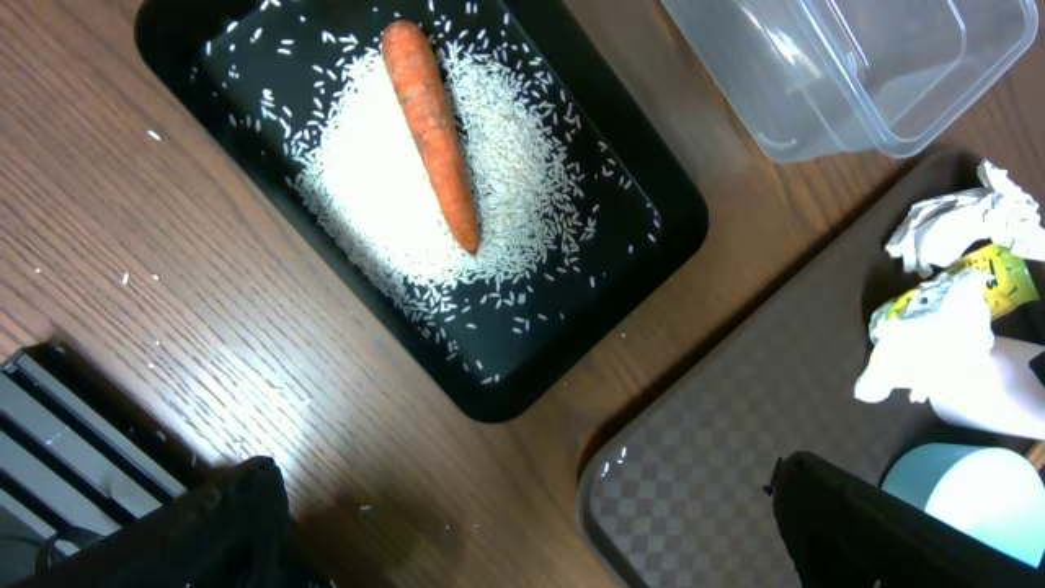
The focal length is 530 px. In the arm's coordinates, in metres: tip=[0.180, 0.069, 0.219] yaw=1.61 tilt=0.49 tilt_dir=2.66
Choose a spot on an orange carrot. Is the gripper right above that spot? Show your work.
Orange carrot: pixel (409, 54)
Where the gripper would land: (425, 338)
Gap right in the picture ~ -0.012 m
Gap up in the picture ~ 0.155 m
Picture right, in the arm's axes = (cos(yaw), sin(yaw)) = (cos(1.61), sin(1.61)) = (-0.039, 0.999)
Picture up, in the arm's axes = (-sin(yaw), cos(yaw)) = (-0.999, -0.039)
Move = gap right * picture right + gap up * picture up = -0.012 * (-0.039, 0.999) + 0.155 * (-0.999, -0.039) = (-0.154, -0.018) m
Target = tip + move = (0.180, 0.069) + (-0.154, -0.018) = (0.026, 0.051) m
Length of the move = sqrt((-0.154)**2 + (-0.018)**2) = 0.155 m
Lined up (within 0.02 m)? 0.155 >= 0.02, so no
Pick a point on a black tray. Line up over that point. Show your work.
Black tray: pixel (655, 209)
Where the gripper would land: (425, 338)
Gap right in the picture ~ 0.145 m
Gap up in the picture ~ 0.081 m
Picture right, in the arm's axes = (cos(yaw), sin(yaw)) = (cos(1.61), sin(1.61)) = (-0.039, 0.999)
Picture up, in the arm's axes = (-sin(yaw), cos(yaw)) = (-0.999, -0.039)
Move = gap right * picture right + gap up * picture up = 0.145 * (-0.039, 0.999) + 0.081 * (-0.999, -0.039) = (-0.087, 0.142) m
Target = tip + move = (0.180, 0.069) + (-0.087, 0.142) = (0.093, 0.211) m
Length of the move = sqrt((-0.087)**2 + 0.142**2) = 0.167 m
Lined up before moving (within 0.02 m)? 0.167 >= 0.02, so no
